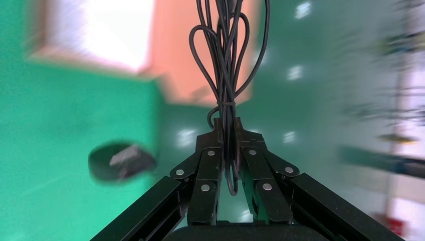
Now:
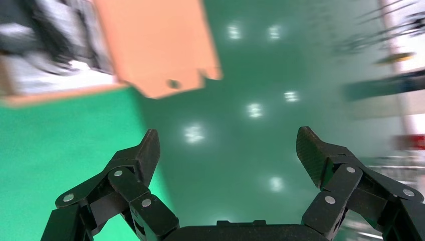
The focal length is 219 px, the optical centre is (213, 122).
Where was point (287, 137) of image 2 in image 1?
hidden
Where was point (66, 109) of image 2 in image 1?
[86, 81]
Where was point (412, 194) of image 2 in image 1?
on the gripper
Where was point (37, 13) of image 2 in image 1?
out of view
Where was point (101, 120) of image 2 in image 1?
[116, 104]
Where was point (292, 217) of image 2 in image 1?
out of view
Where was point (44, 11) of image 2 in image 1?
out of view
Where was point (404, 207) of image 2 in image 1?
on the gripper
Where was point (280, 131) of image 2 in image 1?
hidden
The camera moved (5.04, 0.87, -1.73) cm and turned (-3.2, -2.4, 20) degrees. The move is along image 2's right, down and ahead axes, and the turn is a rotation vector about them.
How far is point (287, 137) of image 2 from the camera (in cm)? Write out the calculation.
Match in image 1: hidden, so can't triangulate
Estimated depth ≈ 76.3 cm
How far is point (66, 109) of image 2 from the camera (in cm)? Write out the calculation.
Match in image 1: (86, 81)
Lens distortion: small
Corrected for the turn = (86, 81) rotated by (3.2, 2.4, -20) degrees = (89, 113)
Disparity in x = 89 - 66 = 23 px
Pixels from centre = 89 - 213 = -124 px
Depth = (focal length * move right - pixels from centre * move ahead) / disparity = (219 * 5.04 - (-124) * (-1.73)) / 23 = (1103.76 - 214.52) / 23 = 889.24 / 23 = 38.7 cm
